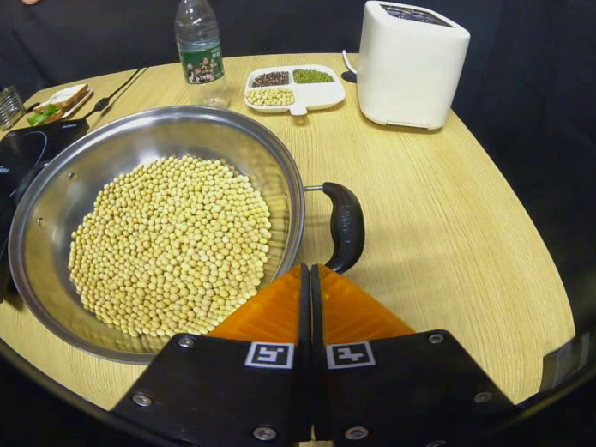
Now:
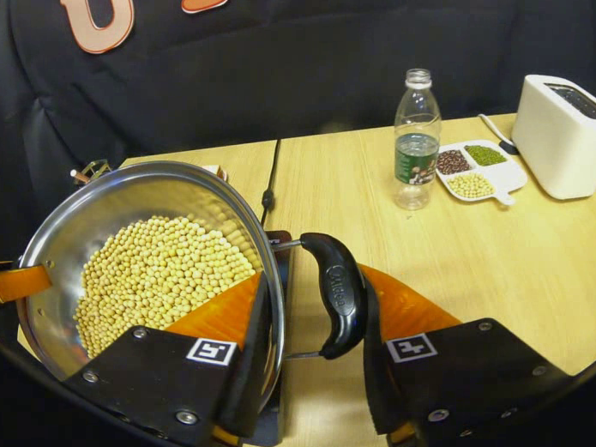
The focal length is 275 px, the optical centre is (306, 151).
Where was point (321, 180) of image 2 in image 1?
[148, 95]
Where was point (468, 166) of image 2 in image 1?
[285, 84]
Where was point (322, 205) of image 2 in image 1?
[140, 110]
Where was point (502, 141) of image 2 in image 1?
[349, 70]
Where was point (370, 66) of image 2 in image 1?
[232, 4]
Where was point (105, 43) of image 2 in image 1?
out of view
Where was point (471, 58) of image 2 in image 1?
out of view
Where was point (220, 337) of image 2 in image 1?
on the gripper
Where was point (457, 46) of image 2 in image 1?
out of view
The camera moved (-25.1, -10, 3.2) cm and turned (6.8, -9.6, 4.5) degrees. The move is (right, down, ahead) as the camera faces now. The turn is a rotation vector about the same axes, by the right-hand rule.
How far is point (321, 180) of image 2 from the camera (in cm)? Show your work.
Match in image 1: (148, 95)
Lens distortion: too large to triangulate
Depth ~ 47.1 cm
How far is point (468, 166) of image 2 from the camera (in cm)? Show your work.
Match in image 1: (285, 84)
Lens distortion: too large to triangulate
Depth ~ 40.2 cm
